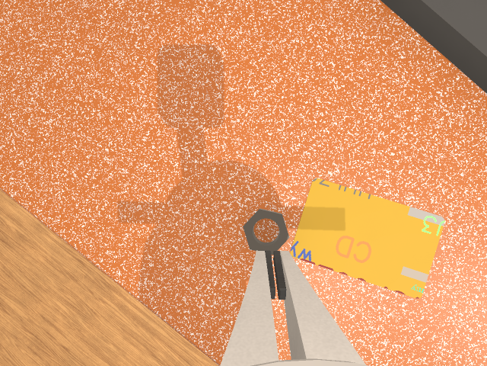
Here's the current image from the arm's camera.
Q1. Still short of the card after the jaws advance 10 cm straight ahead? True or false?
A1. False

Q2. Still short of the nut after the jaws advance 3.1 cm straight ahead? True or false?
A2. True

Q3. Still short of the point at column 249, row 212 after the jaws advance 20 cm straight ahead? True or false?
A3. False

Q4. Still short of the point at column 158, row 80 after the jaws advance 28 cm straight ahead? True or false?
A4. False

